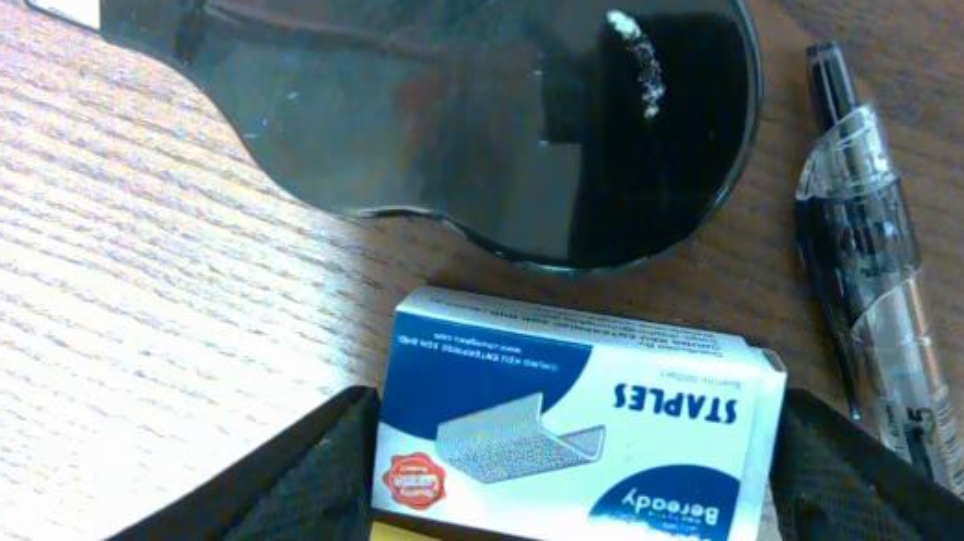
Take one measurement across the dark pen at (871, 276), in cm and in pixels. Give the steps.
Real size ≈ 1.5 cm
Endpoints: (817, 292), (919, 264)
Size in pixels = √((919 − 817)² + (292 − 264)²) = 106 px
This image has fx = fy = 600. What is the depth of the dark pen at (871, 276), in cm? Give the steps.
Depth = focal length × real size / size in pixels = 600 × 1.5 / 106 = 8.5 cm
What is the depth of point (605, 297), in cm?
9.5
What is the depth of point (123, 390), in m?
0.10
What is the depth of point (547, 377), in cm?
8.2
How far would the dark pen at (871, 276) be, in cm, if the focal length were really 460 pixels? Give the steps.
Depth = focal length × real size / size in pixels = 460 × 1.5 / 106 = 6.5 cm
